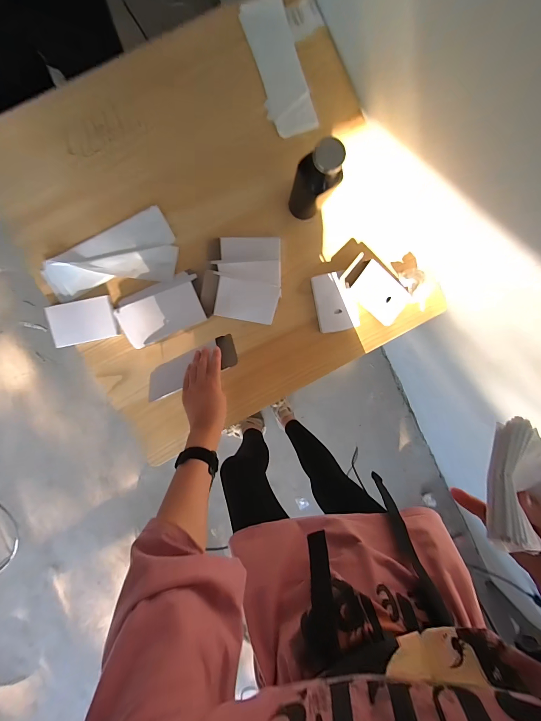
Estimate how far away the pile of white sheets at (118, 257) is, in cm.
64.0
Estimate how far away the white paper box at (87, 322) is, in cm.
63.4
